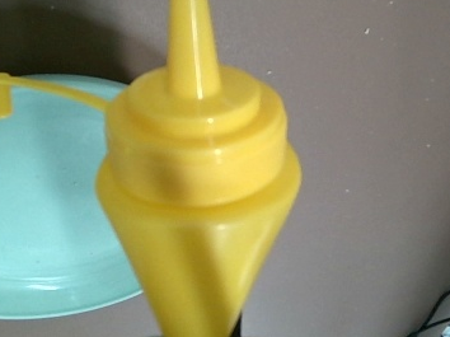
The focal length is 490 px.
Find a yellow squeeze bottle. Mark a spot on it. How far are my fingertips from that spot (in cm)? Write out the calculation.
Where the fingertips would meet: pixel (216, 319), depth ≈ 16.4 cm
Yellow squeeze bottle: pixel (198, 179), depth ≈ 10.7 cm
Ahead = object depth - fingertip depth = 10.7 - 16.4 = -5.7 cm
Right of the fingertips ≈ 0.0 cm
Down from the fingertips ≈ -5.1 cm
Distance = √(ahead² + right² + down²) = √((-5.7)² + 0.0² + (-5.1)²) = 7.6 cm
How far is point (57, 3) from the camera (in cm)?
22.1
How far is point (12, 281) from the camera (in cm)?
32.3
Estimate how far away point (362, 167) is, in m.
0.379
